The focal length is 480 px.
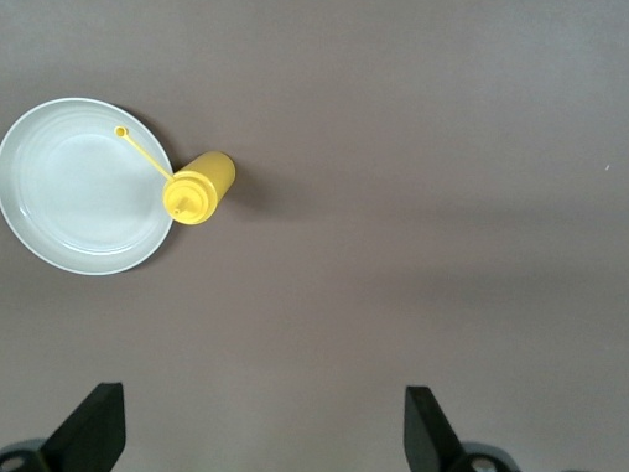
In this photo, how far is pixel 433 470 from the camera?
0.388 ft

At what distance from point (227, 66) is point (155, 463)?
20.87 inches

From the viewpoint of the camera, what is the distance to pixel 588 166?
21.75 inches

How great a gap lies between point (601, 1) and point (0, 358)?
0.82m

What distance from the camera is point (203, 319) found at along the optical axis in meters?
0.59

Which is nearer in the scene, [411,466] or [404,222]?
[411,466]

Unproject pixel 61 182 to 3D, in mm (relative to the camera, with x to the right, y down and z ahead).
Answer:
(-288, -61, 532)

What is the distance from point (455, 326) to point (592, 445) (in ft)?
0.90

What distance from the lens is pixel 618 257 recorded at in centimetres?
58.7

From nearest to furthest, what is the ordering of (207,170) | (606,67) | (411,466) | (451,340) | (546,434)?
(411,466) < (207,170) < (606,67) < (451,340) < (546,434)

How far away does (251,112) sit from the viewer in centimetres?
52.2

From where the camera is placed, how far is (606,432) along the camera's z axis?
66.0cm

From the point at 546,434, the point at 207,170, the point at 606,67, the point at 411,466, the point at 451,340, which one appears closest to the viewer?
the point at 411,466

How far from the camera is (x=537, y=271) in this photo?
1.930 feet

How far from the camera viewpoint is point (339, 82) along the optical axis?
51.6 cm

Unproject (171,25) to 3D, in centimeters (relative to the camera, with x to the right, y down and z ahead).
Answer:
(-15.1, -22.2, 49.3)

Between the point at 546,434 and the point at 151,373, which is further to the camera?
the point at 546,434

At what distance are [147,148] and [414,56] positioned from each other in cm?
30.6

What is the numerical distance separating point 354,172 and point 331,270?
121 mm

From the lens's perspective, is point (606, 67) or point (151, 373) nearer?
point (606, 67)

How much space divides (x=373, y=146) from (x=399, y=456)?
422 millimetres

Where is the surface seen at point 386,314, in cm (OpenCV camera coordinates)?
(8.9, 9.6, 59.7)

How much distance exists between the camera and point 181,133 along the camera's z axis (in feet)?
1.73
